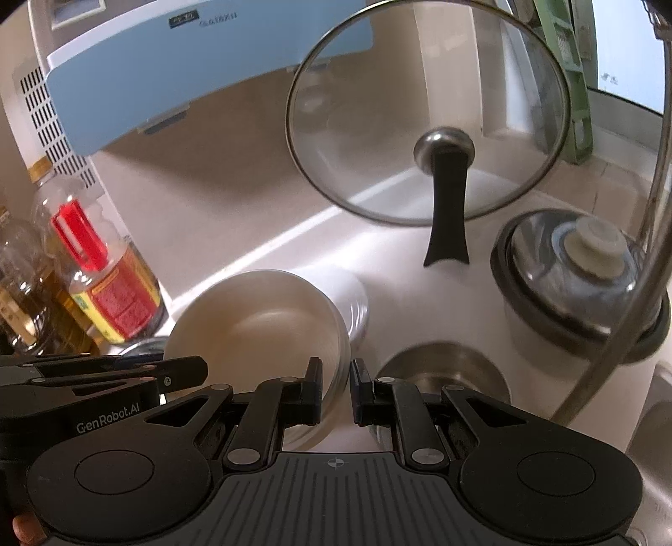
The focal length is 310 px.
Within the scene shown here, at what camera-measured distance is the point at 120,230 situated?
1.260 ft

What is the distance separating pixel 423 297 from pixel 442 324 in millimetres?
45

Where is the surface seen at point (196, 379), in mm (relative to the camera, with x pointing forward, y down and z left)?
(162, 51, 77)

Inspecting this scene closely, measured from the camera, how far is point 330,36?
20.6 centimetres

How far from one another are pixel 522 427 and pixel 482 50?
0.483 meters

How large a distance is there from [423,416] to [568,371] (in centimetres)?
25.4

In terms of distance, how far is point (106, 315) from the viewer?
0.341 metres

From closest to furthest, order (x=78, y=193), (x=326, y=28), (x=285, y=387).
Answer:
(x=285, y=387), (x=326, y=28), (x=78, y=193)

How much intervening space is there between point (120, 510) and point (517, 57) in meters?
0.521

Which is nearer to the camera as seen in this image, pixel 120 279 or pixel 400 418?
pixel 400 418

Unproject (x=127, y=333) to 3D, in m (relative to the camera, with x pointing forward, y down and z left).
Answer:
(0.369, 0.062, 0.286)

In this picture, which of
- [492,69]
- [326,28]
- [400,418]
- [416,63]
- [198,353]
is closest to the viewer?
[400,418]

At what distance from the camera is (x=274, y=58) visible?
0.217 meters

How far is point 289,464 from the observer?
0.054m

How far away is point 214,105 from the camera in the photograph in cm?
27.3

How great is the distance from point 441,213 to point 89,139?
0.349 m

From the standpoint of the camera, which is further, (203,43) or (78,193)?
(78,193)

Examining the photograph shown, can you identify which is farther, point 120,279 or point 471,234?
point 471,234

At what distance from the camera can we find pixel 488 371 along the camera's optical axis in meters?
0.226

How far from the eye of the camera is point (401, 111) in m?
0.423

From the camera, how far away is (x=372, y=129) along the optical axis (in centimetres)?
40.8

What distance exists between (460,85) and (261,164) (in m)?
0.324

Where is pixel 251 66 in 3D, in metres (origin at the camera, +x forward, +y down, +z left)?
(0.211, -0.189, 0.068)
